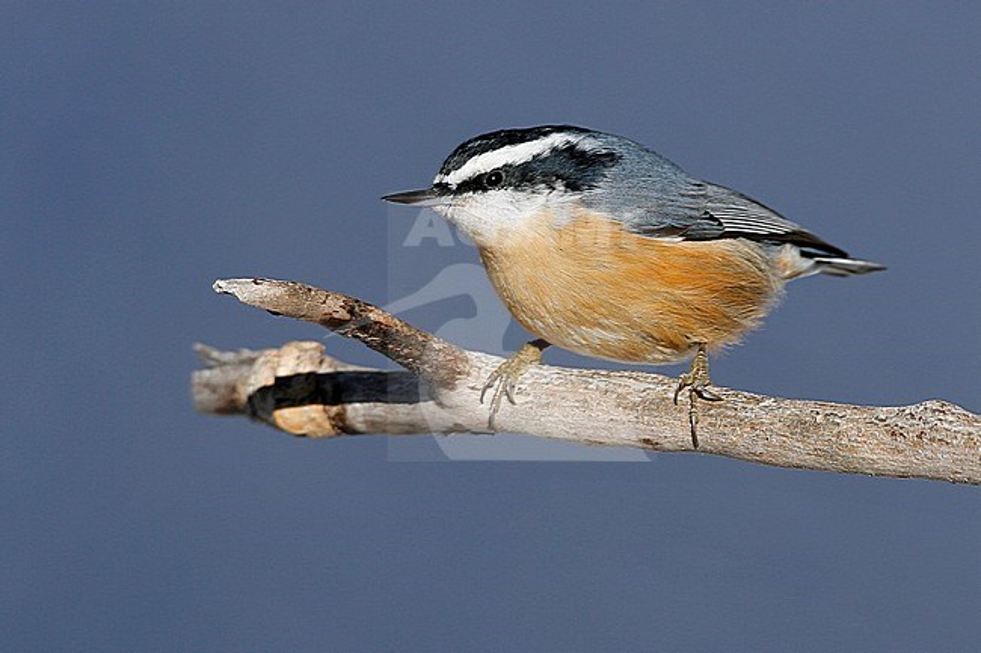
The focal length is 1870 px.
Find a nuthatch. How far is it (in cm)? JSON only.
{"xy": [619, 248], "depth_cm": 39.9}
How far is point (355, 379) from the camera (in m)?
0.441
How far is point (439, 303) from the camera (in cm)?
42.7
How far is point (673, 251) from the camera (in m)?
0.405
